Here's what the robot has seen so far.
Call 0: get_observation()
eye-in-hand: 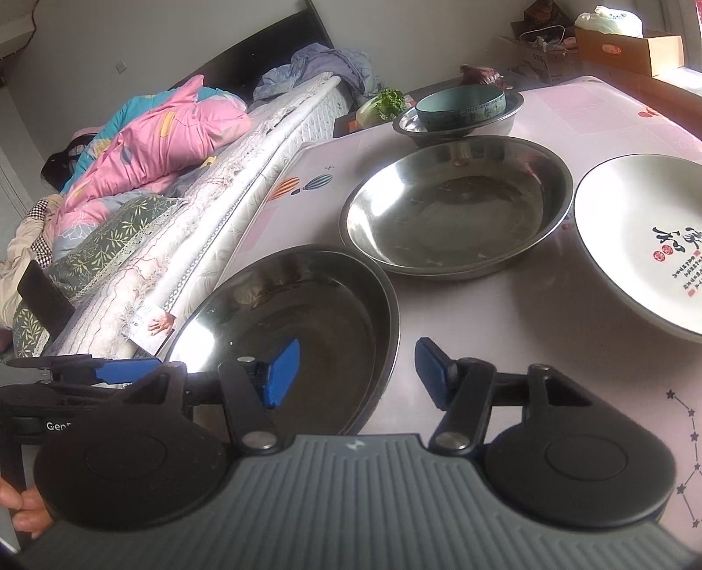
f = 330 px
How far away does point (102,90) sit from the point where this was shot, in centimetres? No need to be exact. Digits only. 177
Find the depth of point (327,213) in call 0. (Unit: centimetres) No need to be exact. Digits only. 39
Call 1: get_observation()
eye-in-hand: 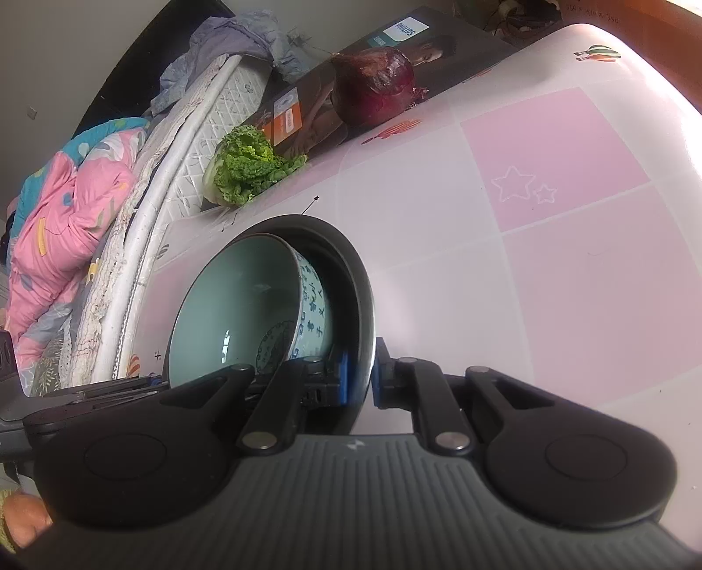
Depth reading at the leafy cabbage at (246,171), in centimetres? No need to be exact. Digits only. 37
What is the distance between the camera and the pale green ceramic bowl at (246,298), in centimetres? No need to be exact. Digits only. 19
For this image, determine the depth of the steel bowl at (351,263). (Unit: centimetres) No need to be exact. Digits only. 15
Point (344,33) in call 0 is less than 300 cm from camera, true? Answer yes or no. yes
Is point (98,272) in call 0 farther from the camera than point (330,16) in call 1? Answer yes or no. no
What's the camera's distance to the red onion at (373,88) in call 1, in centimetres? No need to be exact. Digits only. 29
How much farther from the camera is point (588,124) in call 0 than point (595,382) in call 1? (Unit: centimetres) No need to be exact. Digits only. 21
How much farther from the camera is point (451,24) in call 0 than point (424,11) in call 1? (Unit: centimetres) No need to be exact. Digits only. 90
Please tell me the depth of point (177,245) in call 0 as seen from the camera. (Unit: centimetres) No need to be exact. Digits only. 44
